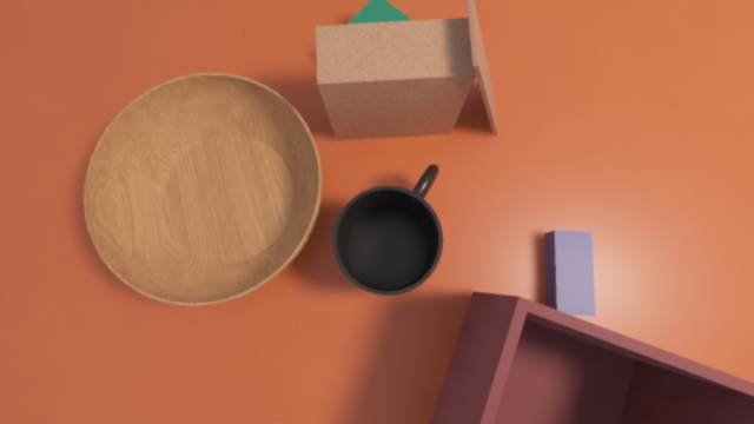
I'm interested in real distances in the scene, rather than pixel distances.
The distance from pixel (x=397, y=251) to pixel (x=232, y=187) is 0.165 m.
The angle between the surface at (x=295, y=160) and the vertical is 50°.
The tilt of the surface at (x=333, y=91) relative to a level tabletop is 90°.
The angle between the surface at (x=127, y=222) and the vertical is 37°.
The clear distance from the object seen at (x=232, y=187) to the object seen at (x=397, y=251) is 0.020 m.
